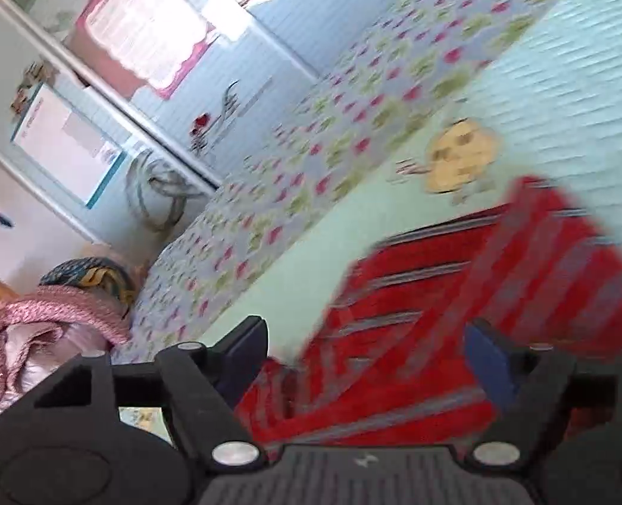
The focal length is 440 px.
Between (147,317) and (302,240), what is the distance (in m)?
0.754

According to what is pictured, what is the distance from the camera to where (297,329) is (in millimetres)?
447

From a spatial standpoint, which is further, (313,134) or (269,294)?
(313,134)

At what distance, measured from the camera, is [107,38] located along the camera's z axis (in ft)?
5.551

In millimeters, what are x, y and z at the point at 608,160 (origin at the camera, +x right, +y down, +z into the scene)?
(197, -59, 243)

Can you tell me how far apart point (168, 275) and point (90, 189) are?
3.773ft

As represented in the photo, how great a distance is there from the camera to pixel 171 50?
174.4 cm

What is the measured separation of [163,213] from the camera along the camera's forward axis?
2180 millimetres

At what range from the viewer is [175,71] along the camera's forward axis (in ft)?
5.901

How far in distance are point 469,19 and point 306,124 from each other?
0.454 metres

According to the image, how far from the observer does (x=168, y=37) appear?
1713mm

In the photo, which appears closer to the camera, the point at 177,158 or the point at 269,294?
the point at 269,294

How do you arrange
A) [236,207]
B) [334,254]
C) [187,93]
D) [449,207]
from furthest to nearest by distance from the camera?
[187,93], [236,207], [334,254], [449,207]

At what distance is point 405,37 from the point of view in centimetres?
77.9

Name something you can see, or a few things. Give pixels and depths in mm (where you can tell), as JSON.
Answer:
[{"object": "red cloth", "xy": [427, 308]}, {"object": "pale wardrobe", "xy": [88, 28], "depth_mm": 1657}]

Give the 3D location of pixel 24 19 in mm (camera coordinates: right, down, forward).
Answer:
(-1432, -1057, 1586)

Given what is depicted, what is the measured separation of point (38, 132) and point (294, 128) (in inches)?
65.11

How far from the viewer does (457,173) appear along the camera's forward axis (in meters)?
0.382
